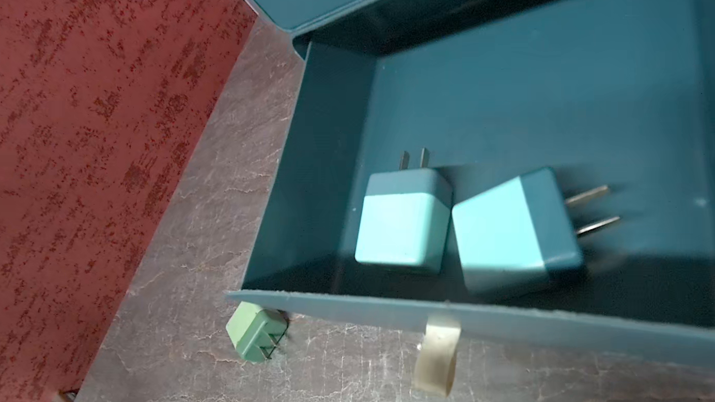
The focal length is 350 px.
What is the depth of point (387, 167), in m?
0.21
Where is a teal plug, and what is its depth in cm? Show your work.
Pixel: (402, 225)
Endpoints: (397, 267), (412, 169)
Size in pixels = sqrt((412 - 397)**2 + (267 - 169)**2) = 99 px
Actual size ~ 4.5 cm
Distance from the camera = focal length * actual size / size in pixels = 350 * 4.5 / 99 = 15.9 cm
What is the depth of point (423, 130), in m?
0.20
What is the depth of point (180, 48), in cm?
61.2
